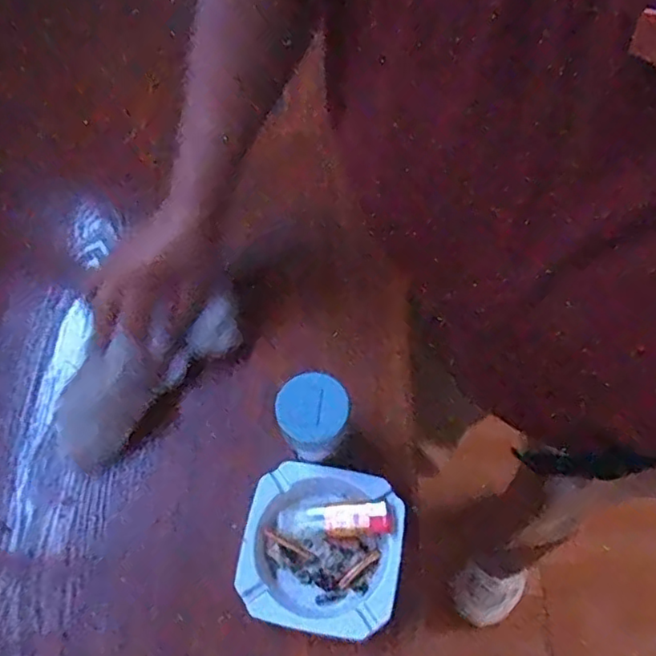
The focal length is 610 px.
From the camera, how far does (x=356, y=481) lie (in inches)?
17.28

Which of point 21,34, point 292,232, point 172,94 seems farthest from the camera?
point 292,232

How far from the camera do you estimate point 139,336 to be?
19.12 inches

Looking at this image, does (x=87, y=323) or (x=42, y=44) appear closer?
(x=42, y=44)

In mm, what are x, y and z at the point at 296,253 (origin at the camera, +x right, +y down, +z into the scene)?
(-26, -61, 501)

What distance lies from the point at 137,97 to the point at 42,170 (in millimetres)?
85

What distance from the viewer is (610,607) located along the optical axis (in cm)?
108.1

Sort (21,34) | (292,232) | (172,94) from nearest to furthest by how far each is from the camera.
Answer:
(21,34) < (172,94) < (292,232)

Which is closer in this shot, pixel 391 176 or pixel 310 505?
pixel 310 505

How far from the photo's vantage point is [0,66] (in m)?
0.375

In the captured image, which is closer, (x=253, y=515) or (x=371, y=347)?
(x=253, y=515)

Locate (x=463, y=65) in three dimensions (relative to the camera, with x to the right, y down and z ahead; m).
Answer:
(0.102, -0.198, 0.462)

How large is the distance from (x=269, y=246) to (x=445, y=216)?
143mm

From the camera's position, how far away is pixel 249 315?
0.504 m

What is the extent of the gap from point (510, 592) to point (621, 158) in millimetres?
839

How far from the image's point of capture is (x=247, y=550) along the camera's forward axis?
414mm

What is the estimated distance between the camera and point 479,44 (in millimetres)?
457

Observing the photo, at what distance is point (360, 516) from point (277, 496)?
6.1 centimetres

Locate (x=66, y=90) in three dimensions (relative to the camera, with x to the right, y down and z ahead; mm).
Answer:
(-175, -159, 408)

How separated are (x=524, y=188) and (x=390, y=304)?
0.136 m

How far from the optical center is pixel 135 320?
48.4 centimetres

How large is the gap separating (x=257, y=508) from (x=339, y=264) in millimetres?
203

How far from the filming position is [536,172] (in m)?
0.465
